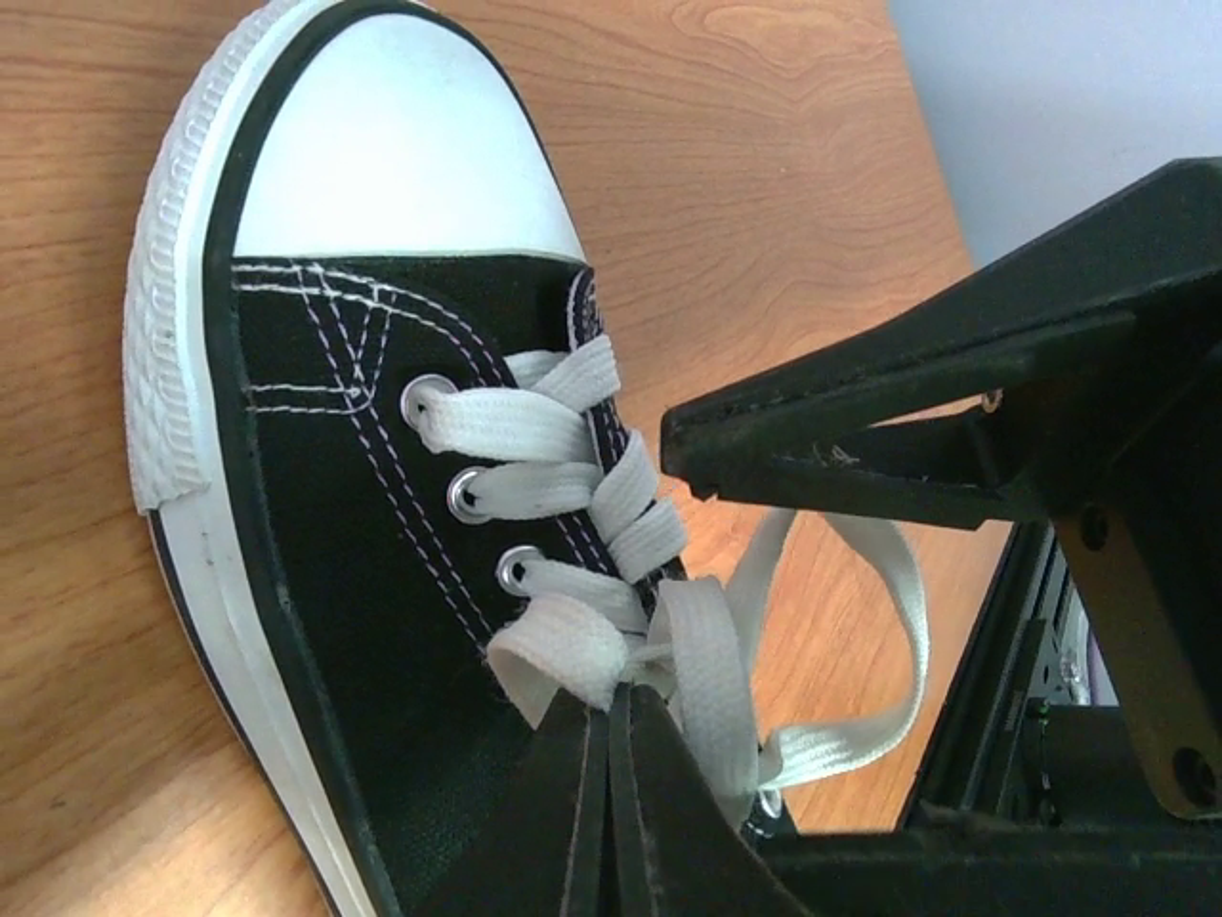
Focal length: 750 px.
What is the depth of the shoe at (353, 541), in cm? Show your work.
True size ≈ 8.2 cm
Edge pixels: (199, 656), (610, 351)
Size in the image = √((610 − 199)² + (656 − 351)²) = 512 px
Distance = focal length × true size ÷ size in the image = 750 × 8.2 ÷ 512 = 12.0 cm
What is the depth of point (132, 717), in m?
0.114
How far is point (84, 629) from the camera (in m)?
0.111
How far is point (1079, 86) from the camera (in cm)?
52.4
